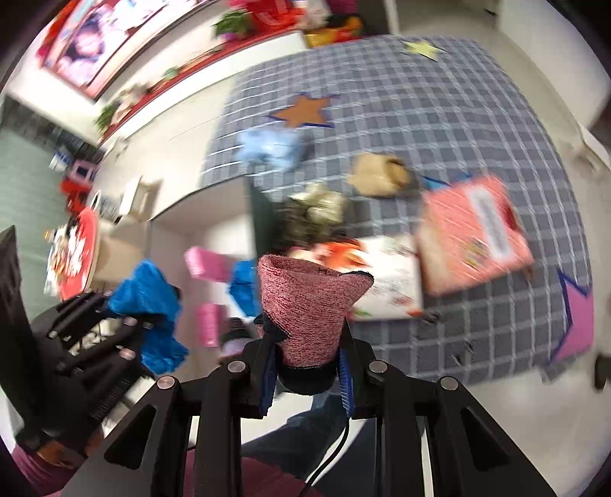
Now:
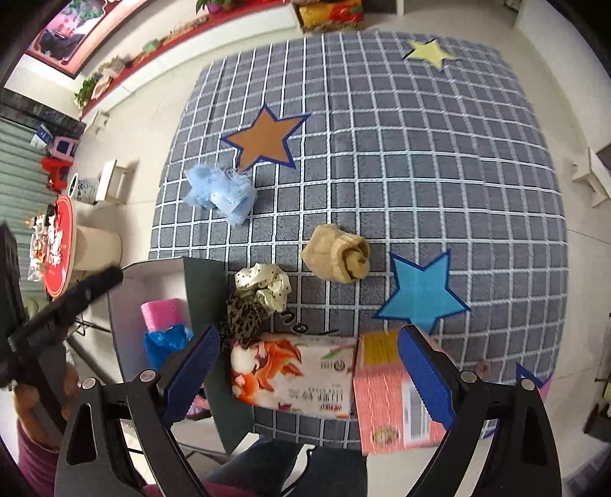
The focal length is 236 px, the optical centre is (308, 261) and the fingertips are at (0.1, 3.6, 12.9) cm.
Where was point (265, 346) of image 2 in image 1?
[325, 245]
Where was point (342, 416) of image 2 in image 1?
[416, 312]
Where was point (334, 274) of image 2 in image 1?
[380, 185]
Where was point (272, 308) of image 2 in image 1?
[328, 219]
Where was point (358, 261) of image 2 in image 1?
[399, 169]
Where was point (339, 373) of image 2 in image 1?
[406, 258]
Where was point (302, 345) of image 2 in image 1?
[363, 239]
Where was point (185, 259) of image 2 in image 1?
[247, 177]
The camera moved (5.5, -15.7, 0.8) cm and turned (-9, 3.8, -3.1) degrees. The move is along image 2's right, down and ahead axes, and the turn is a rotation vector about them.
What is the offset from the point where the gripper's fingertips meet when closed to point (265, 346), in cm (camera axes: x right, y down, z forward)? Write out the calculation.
Match in image 1: (325, 245)
Lens distortion: small
Corrected for the turn = (325, 245) rotated by (9, -3.8, 3.1) degrees = (311, 208)
Disparity in y = 208 - 346 = -138 px
Pixels from centre = 208 - 261 = -53 px
Depth = (focal length · move down - pixels from centre · move ahead) / disparity = (236 · (-15.7) - (-53) · 0.8) / (-138) = (-3705.2 - (-42.4)) / (-138) = -3662.8 / (-138) = 26.5 cm
Right of the camera ≈ -5.1 cm
Down from the camera ≈ 10.1 cm
From the fingertips = (right, down, depth) - fingertips = (-5.1, 10.1, 26.5) - (0.1, 3.6, 12.9) = (-5.2, 6.5, 13.6) cm
Would closing now pinch that exact spot? no
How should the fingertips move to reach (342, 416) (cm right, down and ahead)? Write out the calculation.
Match in image 1: (416, 312)
Lens distortion: too large to triangulate
Estimated depth ≈ 22.9 cm
Right of the camera ≈ 4.0 cm
Down from the camera ≈ 17.9 cm
From the fingertips = (right, down, depth) - fingertips = (4.0, 17.9, 22.9) - (0.1, 3.6, 12.9) = (3.9, 14.3, 10.0) cm
Would closing now pinch that exact spot? no
